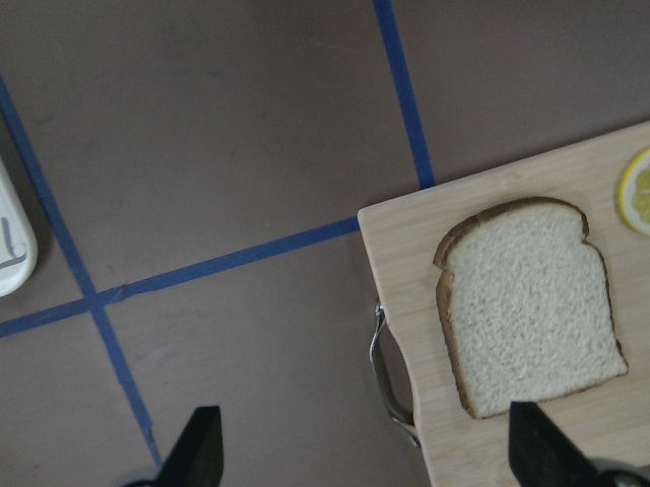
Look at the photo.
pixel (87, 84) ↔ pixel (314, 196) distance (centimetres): 15.5
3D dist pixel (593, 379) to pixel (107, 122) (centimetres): 35.3
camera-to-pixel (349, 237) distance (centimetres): 31.4
